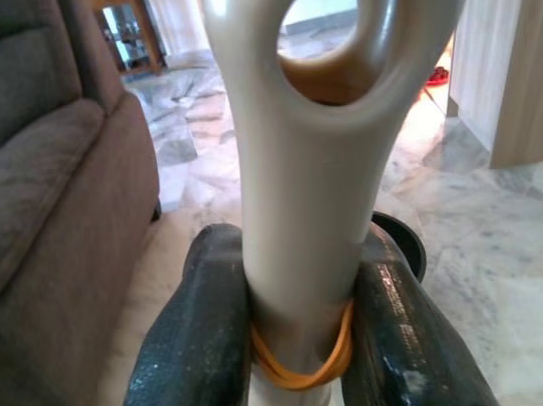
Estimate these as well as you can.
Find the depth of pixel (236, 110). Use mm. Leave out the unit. 62
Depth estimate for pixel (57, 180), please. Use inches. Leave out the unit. 32.4
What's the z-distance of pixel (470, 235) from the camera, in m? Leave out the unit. 1.147
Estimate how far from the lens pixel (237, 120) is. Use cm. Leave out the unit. 6.1
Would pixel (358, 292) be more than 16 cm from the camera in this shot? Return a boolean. false
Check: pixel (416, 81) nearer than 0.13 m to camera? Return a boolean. true
